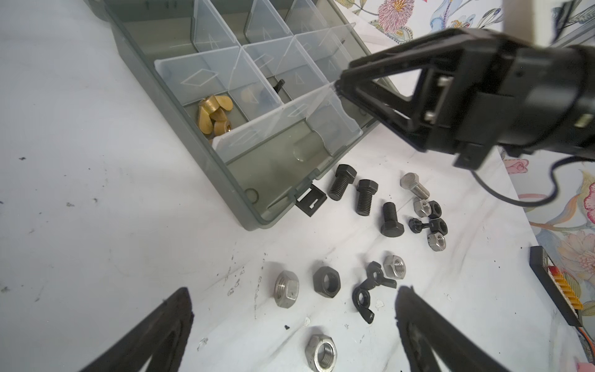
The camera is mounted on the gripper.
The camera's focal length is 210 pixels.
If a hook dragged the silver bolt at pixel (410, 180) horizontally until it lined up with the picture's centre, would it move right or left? Left.
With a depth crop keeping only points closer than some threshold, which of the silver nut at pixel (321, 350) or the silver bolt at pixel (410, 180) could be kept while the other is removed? The silver nut.
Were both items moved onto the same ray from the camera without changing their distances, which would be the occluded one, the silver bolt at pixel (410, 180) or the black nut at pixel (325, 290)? The silver bolt.
